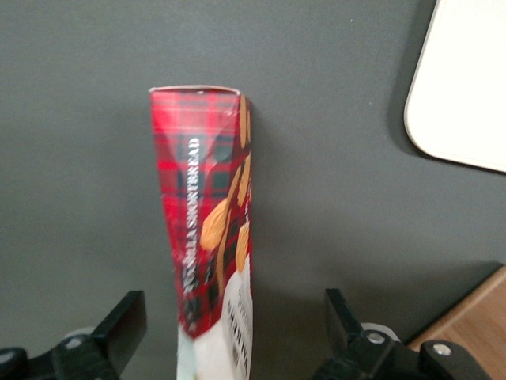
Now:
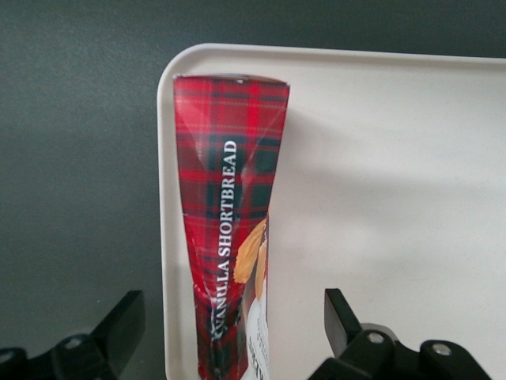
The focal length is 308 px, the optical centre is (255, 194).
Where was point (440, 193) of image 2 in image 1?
out of view
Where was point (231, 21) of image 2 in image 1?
out of view
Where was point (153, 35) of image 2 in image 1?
out of view
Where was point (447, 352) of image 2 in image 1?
on the gripper
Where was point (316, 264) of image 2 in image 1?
out of view
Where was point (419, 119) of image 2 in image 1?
out of view
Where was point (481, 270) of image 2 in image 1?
out of view
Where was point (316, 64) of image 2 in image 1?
out of view
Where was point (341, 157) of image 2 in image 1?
out of view
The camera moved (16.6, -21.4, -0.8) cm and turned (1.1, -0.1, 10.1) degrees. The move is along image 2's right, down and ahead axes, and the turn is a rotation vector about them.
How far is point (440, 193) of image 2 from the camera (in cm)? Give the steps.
Match in image 1: out of view, so can't triangulate
Depth ≈ 22.3 cm
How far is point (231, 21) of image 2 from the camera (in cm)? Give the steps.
Match in image 1: out of view, so can't triangulate
Depth ≈ 19.5 cm
